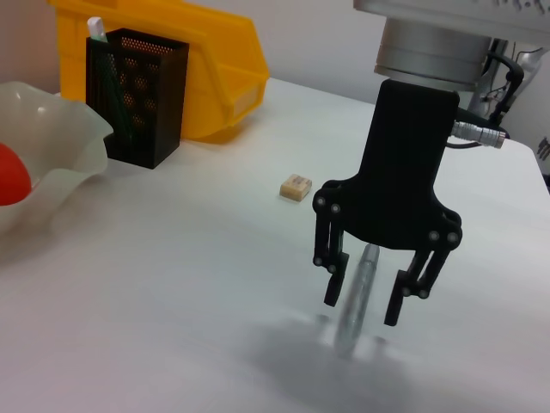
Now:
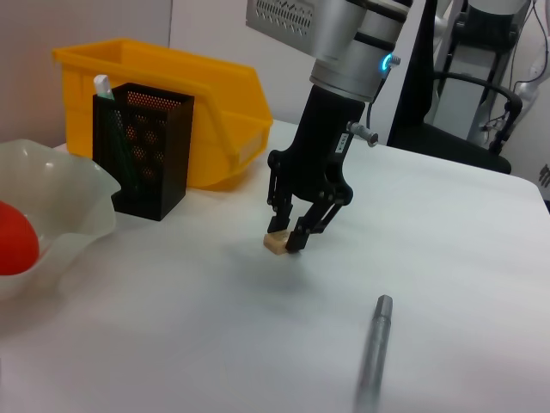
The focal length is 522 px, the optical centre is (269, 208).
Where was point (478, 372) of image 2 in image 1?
[459, 316]
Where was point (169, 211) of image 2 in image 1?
[163, 159]
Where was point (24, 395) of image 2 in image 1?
[15, 321]
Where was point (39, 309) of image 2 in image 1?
[31, 244]
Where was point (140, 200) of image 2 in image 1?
[133, 146]
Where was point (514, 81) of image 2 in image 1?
[517, 51]
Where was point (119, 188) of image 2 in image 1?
[111, 131]
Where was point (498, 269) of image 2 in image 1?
[486, 225]
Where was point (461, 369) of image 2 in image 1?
[442, 313]
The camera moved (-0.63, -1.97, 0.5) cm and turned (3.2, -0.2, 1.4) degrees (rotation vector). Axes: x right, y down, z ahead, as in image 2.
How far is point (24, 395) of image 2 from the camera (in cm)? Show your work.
Same point in image 1: (15, 321)
Lens distortion: small
Without the rotation = (15, 321) rotated by (-3.2, 0.2, -1.4) degrees = (17, 358)
Shift in y = 358 − 395 = -37 px
Pixels from centre = 358 − 208 = 150 px
Depth = (focal length × move down − pixels from centre × move ahead) / shift = (522 × (-1.97) − 150 × 0.5) / (-37) = (-1028.34 − 75) / (-37) = -1103.34 / (-37) = 29.8 cm
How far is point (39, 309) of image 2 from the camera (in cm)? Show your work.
Same point in image 1: (31, 244)
Lens distortion: small
Without the rotation = (31, 244) rotated by (-3.2, 0.2, -1.4) degrees = (33, 279)
Shift in y = 279 − 309 = -30 px
Pixels from centre = 279 − 208 = 71 px
Depth = (focal length × move down − pixels from centre × move ahead) / shift = (522 × (-1.97) − 71 × 0.5) / (-30) = (-1028.34 − 35.5) / (-30) = -1063.84 / (-30) = 35.5 cm
